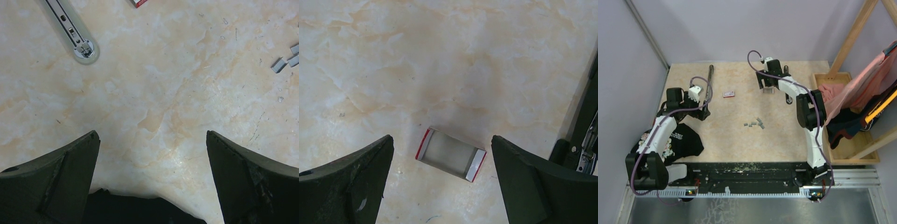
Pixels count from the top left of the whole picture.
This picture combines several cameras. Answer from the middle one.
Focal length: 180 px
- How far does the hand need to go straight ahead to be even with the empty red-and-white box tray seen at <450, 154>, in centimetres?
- 1.6 cm.
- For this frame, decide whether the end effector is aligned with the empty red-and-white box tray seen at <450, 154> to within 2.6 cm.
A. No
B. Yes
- A
